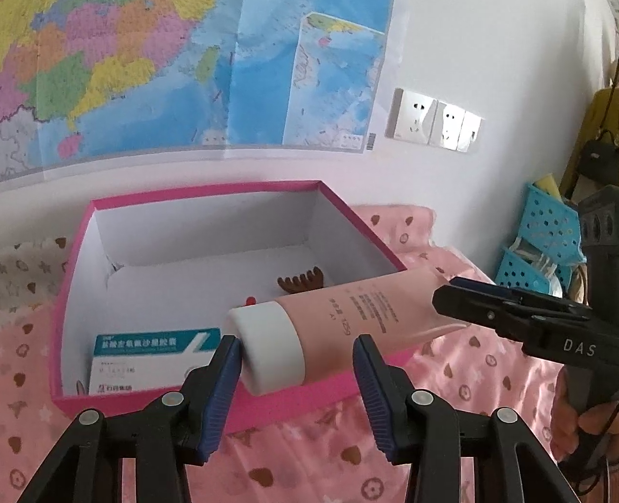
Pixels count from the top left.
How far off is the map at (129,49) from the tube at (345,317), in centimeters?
34.2 cm
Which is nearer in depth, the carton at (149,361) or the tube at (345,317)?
The tube
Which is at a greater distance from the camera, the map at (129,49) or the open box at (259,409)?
The map
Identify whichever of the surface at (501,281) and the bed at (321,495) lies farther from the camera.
The surface at (501,281)
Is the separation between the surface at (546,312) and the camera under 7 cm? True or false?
False
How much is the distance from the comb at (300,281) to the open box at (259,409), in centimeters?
18.4 cm
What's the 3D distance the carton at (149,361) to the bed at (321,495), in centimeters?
17.7 cm
